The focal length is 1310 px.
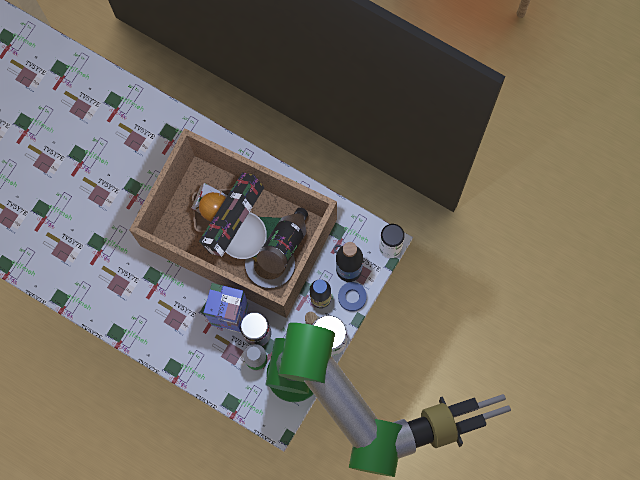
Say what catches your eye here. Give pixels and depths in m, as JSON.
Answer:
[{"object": "bottle", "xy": [255, 357], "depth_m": 2.873}]

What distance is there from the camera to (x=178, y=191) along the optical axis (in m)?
3.066

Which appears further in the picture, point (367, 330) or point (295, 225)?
point (367, 330)

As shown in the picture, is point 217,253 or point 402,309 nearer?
point 217,253

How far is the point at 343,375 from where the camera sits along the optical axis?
8.356 ft

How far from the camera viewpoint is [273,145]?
4020 millimetres

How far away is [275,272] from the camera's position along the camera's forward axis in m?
2.885

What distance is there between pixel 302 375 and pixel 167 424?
1449 millimetres

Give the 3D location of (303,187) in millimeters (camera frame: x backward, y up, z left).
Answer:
(-2892, 116, 36)

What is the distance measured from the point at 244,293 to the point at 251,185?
247 millimetres

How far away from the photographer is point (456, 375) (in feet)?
12.673

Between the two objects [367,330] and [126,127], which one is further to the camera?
[367,330]

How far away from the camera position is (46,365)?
3.885 metres

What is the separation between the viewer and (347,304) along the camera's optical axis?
9.803 ft

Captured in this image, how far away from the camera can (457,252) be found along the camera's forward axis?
12.931 ft

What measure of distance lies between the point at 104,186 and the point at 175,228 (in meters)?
0.198

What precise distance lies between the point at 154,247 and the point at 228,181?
252mm

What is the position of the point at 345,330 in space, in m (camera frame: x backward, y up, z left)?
(-2.899, -0.200, -0.056)
